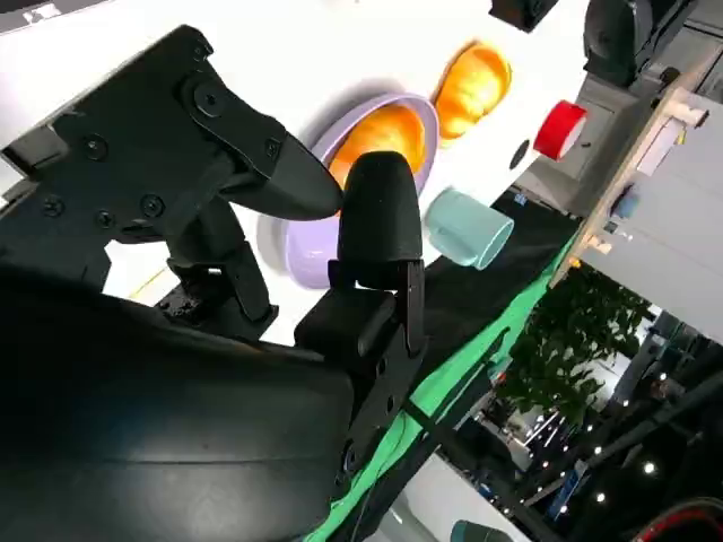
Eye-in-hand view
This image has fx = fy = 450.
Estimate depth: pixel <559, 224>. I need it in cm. The camera is 119.3 centimeters from pixel <559, 224>.
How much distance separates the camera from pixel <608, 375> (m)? 3.711 meters.
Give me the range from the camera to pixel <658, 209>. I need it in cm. It's roughly 197.4 centimeters from the lens.
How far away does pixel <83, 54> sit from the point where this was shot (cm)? About 18.5 centimeters from the camera.
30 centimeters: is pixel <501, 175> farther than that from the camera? Yep
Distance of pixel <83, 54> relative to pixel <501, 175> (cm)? About 65.0 centimeters.
